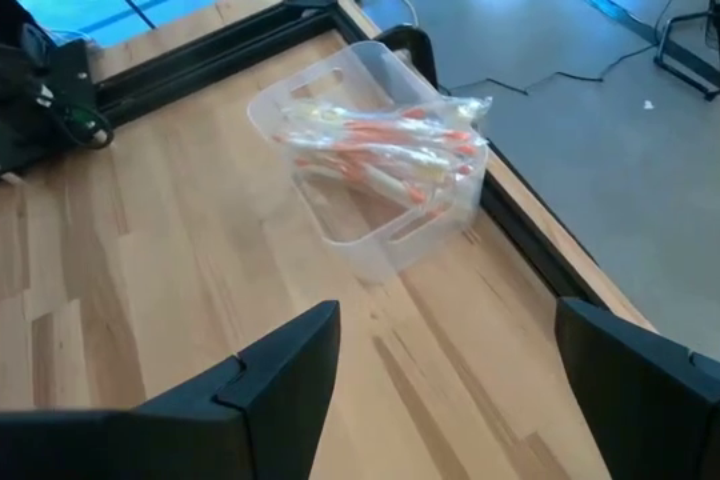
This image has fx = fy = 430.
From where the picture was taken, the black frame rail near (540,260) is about three hundred forty-one millimetres away.
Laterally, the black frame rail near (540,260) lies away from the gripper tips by eighty-eight millimetres to the right.
